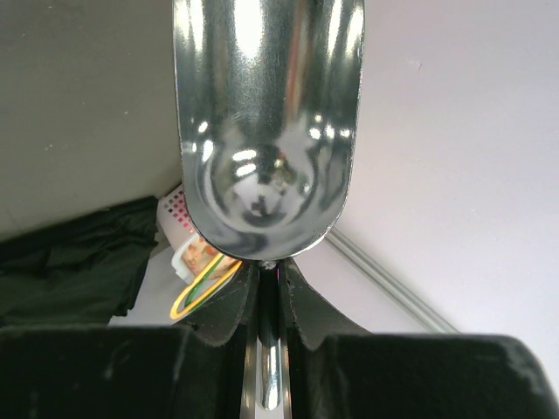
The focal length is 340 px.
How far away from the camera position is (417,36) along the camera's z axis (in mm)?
494

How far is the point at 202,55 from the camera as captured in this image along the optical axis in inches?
4.09

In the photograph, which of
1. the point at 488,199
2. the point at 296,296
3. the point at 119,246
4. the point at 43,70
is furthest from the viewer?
the point at 488,199

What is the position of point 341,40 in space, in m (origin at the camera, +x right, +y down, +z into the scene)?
(0.020, -0.055, 0.109)

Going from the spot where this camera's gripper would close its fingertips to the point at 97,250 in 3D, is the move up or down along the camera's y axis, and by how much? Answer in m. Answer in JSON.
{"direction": "down", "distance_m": 0.029}

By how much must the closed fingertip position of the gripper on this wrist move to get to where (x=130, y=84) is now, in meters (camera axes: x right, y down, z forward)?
(-0.155, -0.157, 0.213)

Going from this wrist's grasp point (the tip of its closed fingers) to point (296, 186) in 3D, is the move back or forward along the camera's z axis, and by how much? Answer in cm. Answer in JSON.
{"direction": "back", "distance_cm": 2.9}

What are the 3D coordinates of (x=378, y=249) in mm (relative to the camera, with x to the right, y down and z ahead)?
(224, 83, 773)

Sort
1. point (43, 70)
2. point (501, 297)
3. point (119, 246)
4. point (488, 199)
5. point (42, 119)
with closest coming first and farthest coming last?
point (43, 70), point (42, 119), point (119, 246), point (488, 199), point (501, 297)

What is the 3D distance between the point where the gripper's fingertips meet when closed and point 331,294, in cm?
63.0

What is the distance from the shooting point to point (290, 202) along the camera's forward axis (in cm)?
12.1

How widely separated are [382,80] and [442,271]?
394mm

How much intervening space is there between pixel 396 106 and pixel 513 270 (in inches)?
13.61

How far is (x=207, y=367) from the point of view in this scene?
0.032 meters

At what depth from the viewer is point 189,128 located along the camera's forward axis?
112mm

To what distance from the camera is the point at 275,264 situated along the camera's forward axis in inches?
4.88

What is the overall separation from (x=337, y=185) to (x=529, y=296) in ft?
2.118

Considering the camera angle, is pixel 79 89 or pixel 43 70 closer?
pixel 43 70

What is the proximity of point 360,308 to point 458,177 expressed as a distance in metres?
0.344

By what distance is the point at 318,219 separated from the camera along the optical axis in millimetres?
123

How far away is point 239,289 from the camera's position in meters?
0.099

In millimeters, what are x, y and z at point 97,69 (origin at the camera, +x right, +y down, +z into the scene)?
(-173, -136, 322)

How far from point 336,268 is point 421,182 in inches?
11.11

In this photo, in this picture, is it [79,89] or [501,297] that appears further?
[501,297]

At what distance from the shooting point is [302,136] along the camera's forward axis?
116 mm

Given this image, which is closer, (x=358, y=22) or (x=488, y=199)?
(x=358, y=22)

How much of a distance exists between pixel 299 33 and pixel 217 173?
2.00 inches
